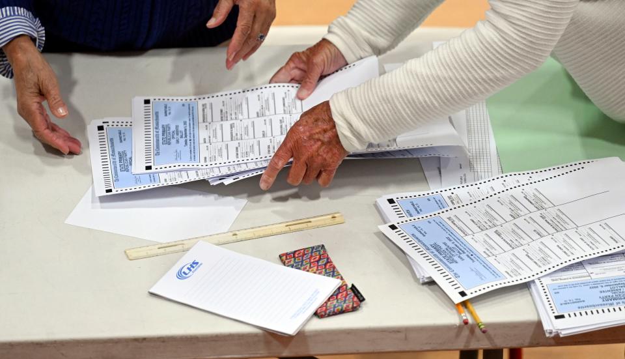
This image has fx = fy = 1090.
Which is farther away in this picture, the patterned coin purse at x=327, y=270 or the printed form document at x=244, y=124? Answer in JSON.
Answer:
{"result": "printed form document"}
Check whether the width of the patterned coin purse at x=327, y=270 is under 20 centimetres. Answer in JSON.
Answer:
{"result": true}
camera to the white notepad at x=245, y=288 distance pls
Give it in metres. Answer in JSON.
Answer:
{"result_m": 1.404}
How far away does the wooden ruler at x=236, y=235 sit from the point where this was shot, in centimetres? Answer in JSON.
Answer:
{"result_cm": 149.9}
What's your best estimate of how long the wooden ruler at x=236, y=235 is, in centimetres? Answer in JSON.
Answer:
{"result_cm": 30.0}
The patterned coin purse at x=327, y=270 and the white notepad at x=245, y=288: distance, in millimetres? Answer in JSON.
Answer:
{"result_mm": 112}
